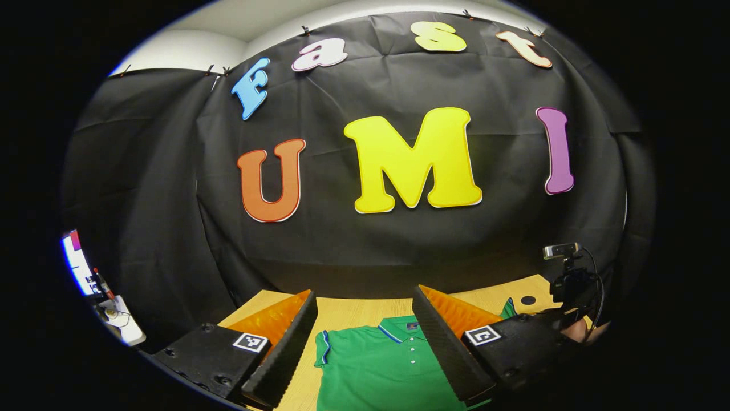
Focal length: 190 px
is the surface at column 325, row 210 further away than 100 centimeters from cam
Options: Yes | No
No
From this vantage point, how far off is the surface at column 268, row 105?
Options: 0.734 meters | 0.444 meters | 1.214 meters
0.444 meters
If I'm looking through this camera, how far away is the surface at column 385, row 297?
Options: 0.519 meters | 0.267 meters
0.519 meters
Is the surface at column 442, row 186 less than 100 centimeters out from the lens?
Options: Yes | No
Yes
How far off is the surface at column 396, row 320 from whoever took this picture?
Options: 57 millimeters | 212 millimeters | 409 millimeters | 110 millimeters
409 millimeters
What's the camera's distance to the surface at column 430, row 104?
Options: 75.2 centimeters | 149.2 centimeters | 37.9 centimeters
37.9 centimeters
